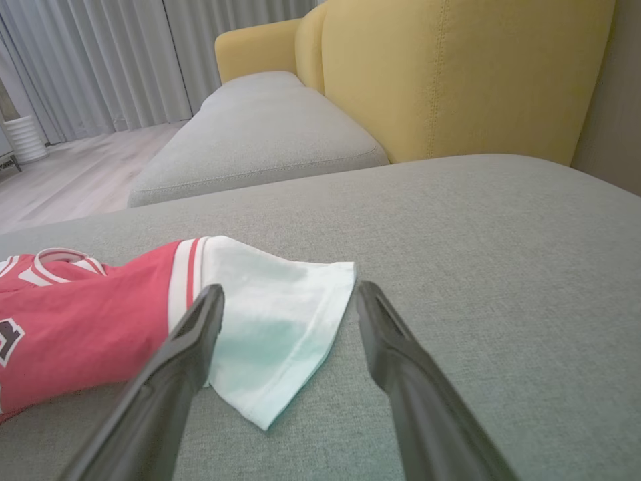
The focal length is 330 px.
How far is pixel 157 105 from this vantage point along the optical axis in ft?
11.278

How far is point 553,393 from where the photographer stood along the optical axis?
17.2cm

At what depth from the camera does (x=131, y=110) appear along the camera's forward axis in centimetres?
340.7

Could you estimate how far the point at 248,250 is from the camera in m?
0.225

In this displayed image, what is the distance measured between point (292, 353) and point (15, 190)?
2.812 m

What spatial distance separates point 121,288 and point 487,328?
0.726ft

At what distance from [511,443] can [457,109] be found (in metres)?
0.554

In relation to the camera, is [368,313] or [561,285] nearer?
[368,313]

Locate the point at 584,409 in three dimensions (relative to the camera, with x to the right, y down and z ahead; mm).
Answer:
(130, 84, 165)

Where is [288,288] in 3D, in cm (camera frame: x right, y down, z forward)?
(-2.3, 3.4, 22.8)

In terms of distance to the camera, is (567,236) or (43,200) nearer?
(567,236)

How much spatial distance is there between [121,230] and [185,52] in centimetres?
363.8

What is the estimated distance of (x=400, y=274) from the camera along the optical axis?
0.250 m

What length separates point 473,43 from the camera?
1.781ft

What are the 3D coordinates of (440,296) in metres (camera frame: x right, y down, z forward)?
(0.080, 0.039, 0.229)

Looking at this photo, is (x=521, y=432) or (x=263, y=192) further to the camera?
(x=263, y=192)

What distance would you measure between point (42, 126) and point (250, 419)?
4.486m

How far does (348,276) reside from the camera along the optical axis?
0.798 ft

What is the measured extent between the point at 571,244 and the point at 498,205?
0.250 ft

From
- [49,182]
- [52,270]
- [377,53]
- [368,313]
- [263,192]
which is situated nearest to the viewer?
[368,313]

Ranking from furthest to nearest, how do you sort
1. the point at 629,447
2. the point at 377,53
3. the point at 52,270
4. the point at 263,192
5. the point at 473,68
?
1. the point at 377,53
2. the point at 473,68
3. the point at 263,192
4. the point at 52,270
5. the point at 629,447

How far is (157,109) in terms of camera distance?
3.456 m

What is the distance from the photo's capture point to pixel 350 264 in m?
0.256
